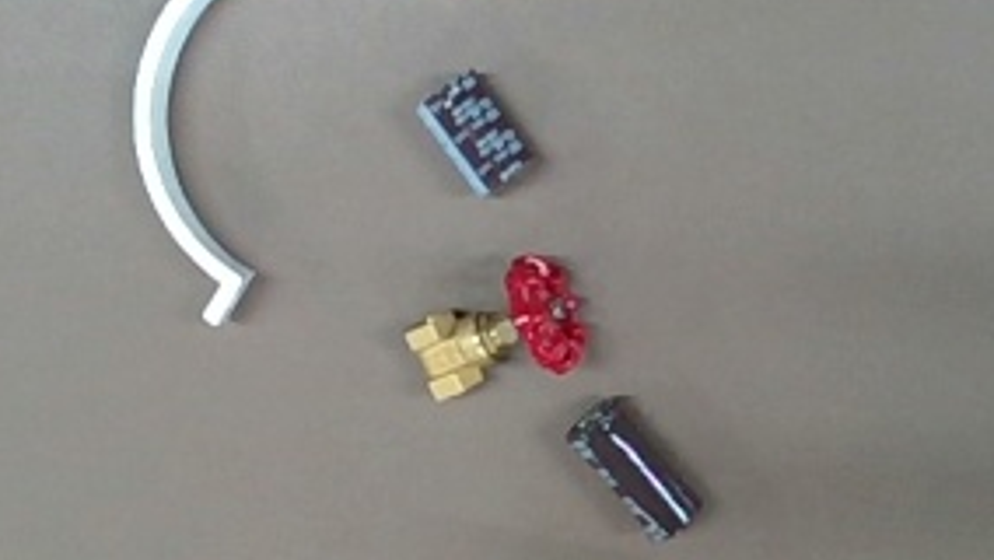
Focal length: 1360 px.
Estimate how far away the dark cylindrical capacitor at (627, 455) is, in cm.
58.3
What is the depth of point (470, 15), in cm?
57.9
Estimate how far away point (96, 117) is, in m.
0.606
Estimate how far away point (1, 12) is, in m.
0.600
